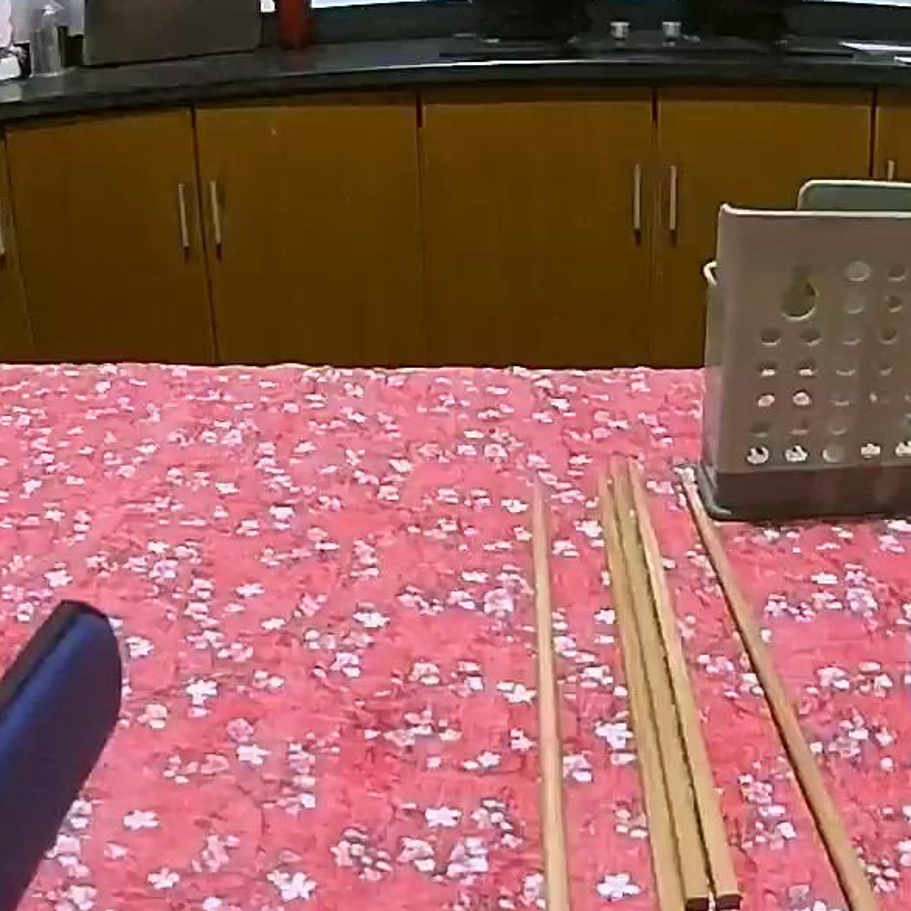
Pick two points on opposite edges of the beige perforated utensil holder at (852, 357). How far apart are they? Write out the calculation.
True size ≈ 15.4 cm
Edges: (848, 513), (864, 183)
Size in pixels = √((864 − 848)² + (513 − 183)²) = 330 px
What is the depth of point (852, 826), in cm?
24.5
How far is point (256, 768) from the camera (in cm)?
27.2
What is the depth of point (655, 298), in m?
1.58
